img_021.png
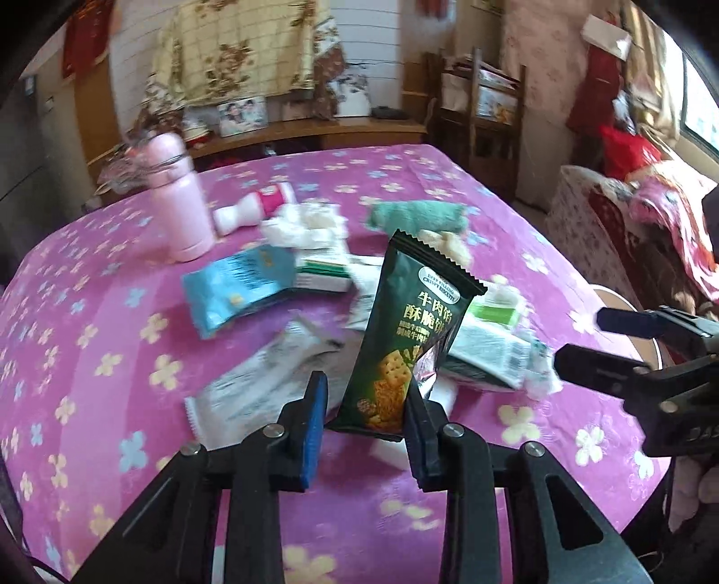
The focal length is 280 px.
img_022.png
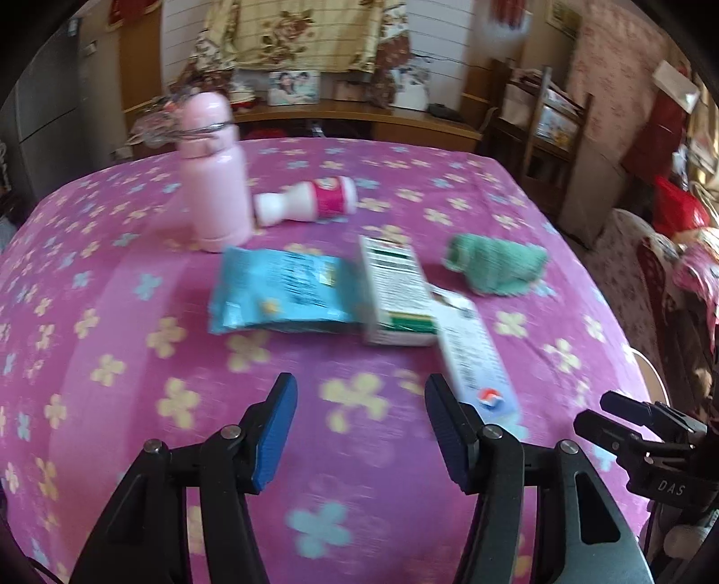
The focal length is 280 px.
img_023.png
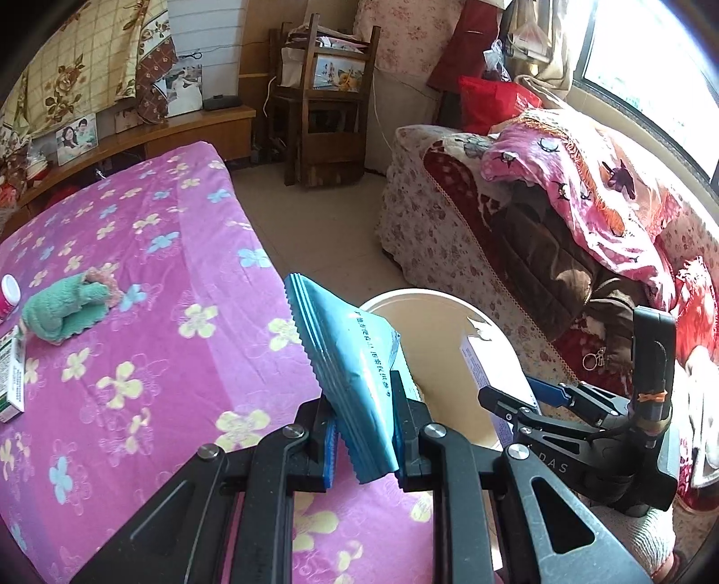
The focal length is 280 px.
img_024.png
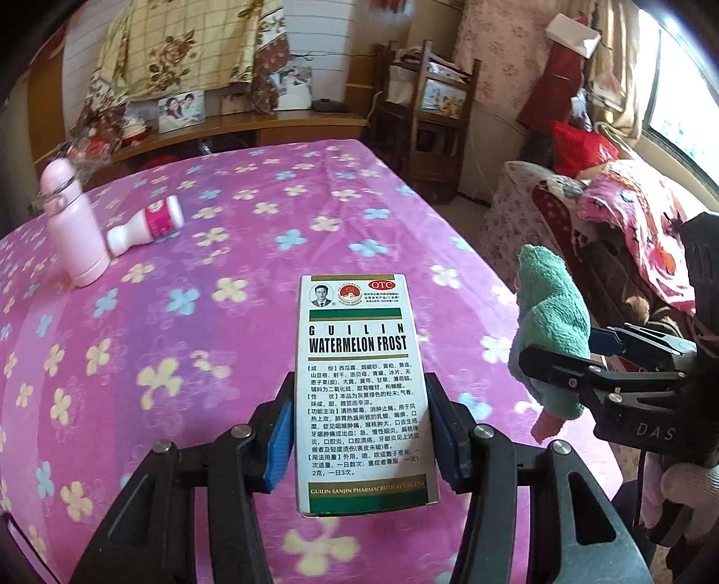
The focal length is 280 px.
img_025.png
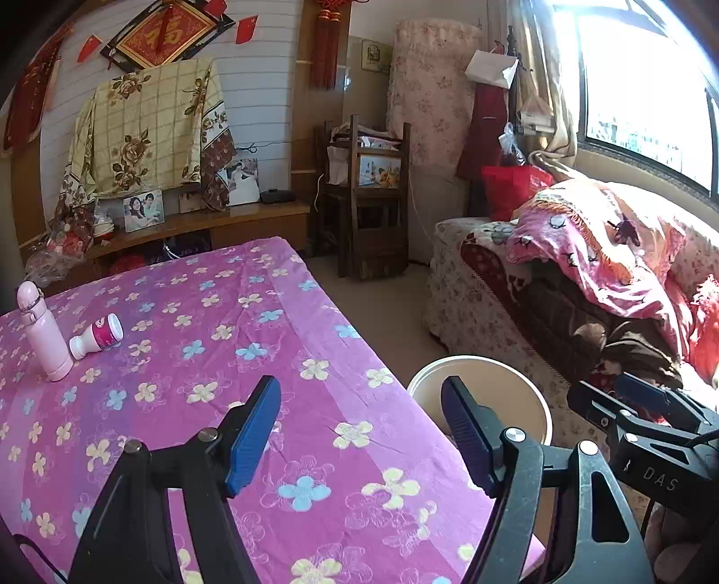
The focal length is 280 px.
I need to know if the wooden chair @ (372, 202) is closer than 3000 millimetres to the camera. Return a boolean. True
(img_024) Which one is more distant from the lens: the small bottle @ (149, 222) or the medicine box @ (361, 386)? The small bottle.
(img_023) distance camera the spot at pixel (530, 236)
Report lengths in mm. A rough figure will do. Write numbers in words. Four hundred fifty millimetres.
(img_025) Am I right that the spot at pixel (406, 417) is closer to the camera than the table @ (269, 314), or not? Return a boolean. True
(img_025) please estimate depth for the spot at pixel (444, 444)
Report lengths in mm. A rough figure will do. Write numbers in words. Two hundred fifty-four millimetres.
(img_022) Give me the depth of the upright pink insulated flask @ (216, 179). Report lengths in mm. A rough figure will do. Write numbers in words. Two hundred nine millimetres.
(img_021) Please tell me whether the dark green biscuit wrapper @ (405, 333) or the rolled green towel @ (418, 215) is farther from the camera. The rolled green towel.
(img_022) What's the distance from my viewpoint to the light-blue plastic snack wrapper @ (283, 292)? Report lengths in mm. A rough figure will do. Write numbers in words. One hundred eighty-one millimetres.
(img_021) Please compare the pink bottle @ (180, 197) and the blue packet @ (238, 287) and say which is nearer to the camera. The blue packet.
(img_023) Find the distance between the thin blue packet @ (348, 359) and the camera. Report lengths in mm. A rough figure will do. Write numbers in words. Eighty-eight millimetres.
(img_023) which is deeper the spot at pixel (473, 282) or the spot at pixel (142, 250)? The spot at pixel (473, 282).
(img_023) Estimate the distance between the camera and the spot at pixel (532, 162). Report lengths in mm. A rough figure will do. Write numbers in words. Three hundred ninety-two millimetres.
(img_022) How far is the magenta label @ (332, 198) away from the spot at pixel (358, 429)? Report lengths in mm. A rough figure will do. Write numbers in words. Two hundred thirty-four millimetres.
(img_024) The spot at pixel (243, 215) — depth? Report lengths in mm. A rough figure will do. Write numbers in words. Three hundred forty-five millimetres.
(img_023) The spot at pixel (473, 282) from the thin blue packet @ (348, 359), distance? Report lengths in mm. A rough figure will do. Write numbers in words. Six hundred thirty-nine millimetres.
